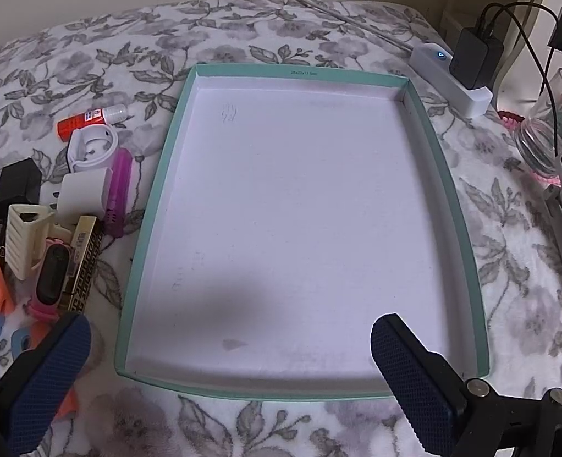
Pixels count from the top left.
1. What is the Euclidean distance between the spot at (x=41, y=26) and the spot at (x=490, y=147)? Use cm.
75.7 centimeters
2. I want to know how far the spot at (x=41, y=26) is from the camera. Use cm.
44.0 centimeters
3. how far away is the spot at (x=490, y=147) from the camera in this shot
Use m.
0.317 meters
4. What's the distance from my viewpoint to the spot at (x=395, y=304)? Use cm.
22.3 centimeters
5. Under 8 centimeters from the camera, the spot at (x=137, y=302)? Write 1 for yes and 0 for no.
0
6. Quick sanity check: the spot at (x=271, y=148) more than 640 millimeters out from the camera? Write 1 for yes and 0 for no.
0
